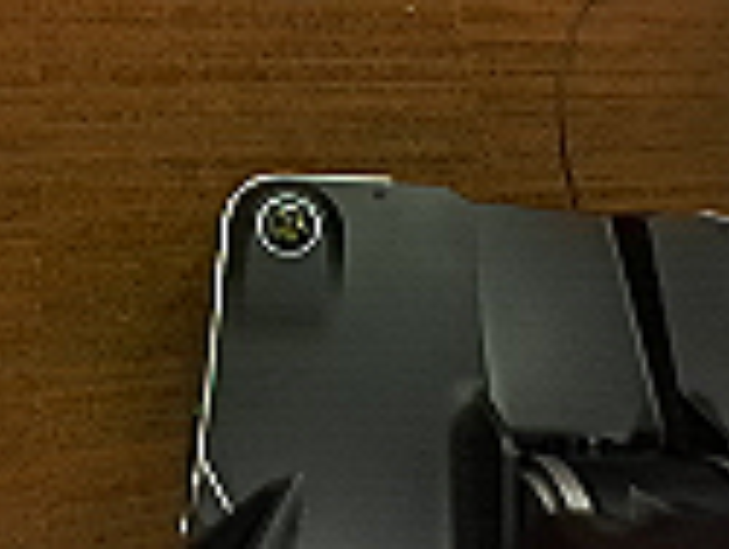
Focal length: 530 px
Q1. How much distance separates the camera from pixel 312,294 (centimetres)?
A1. 45.1 cm

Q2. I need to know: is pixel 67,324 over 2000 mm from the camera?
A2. Nope

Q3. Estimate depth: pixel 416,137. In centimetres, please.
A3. 72.8 cm

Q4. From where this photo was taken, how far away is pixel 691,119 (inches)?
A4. 32.8 in

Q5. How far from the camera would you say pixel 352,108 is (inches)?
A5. 29.8 in

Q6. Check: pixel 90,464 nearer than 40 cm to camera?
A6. Nope

